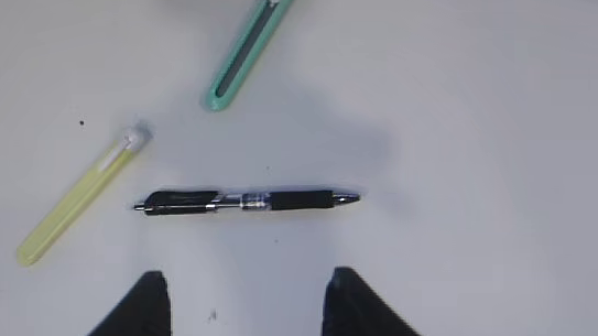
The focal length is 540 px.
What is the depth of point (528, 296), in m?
0.303
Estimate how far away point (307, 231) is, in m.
0.334
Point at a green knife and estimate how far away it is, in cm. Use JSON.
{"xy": [262, 21], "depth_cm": 33.9}
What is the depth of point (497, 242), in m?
0.307
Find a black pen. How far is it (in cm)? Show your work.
Position in the image: (246, 201)
Endpoints: (138, 202), (358, 201)
Size in pixels = sqrt((358 - 138)**2 + (202 - 201)**2) = 220 px
True size ~ 14.5 cm
Distance from the camera = focal length * true size / size in pixels = 540 * 14.5 / 220 = 35.6 cm
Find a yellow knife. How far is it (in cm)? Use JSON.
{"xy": [76, 201], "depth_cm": 36.5}
